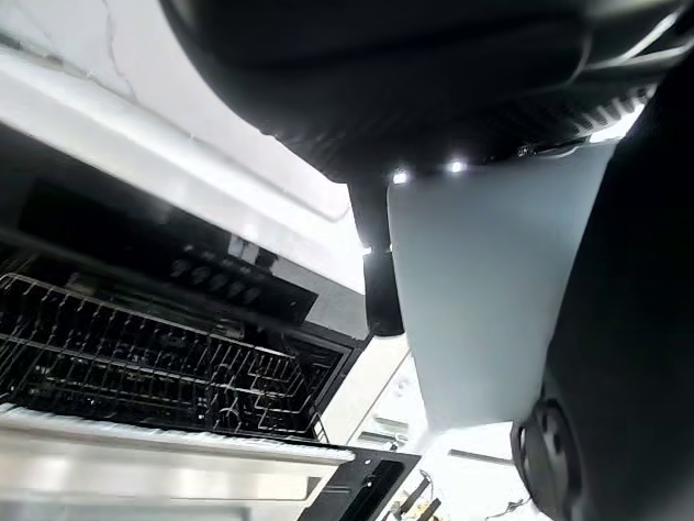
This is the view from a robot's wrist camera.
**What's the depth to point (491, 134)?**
approx. 61 millimetres

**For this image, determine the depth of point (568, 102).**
approx. 56 millimetres

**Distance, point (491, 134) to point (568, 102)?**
approx. 13 millimetres

